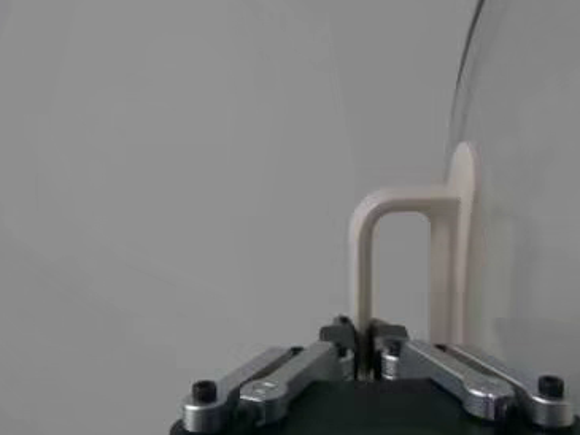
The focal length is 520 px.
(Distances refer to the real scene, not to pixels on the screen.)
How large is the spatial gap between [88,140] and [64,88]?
0.058 metres

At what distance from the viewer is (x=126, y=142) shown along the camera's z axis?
57.1 centimetres

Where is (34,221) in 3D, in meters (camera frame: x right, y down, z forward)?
(-0.292, 0.004, 0.623)

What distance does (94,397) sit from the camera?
0.704m

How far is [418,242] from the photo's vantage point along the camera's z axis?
1.852 ft

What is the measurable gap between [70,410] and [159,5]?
20.79 inches

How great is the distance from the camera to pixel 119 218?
0.606 m

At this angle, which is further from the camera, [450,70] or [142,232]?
[142,232]

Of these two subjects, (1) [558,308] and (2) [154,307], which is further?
(2) [154,307]

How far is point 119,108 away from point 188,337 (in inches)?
11.03

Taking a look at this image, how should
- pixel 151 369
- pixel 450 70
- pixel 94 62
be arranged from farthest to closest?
pixel 151 369 → pixel 94 62 → pixel 450 70

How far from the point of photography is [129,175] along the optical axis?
0.585m

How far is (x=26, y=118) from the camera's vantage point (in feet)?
1.900

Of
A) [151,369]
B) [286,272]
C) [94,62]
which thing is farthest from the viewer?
[151,369]

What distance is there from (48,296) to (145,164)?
21.9 centimetres

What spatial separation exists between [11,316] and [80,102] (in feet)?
0.970

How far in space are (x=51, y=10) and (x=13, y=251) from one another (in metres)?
0.282

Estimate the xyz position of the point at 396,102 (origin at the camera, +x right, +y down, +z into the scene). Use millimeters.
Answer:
(107, -115, 513)

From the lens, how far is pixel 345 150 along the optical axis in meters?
0.539

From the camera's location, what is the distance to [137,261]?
622 millimetres

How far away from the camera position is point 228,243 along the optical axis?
23.54 inches

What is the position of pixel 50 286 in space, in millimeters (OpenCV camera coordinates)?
(-286, 83, 652)

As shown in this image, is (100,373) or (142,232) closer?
(142,232)
